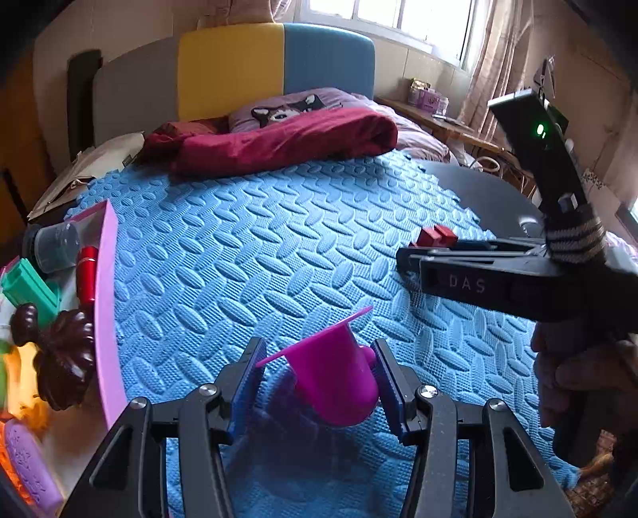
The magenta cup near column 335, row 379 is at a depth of 0.092 meters.
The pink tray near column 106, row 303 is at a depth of 0.118 meters.
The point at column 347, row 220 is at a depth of 0.224 meters.
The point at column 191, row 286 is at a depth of 0.157 meters.
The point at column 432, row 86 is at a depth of 1.019 meters.
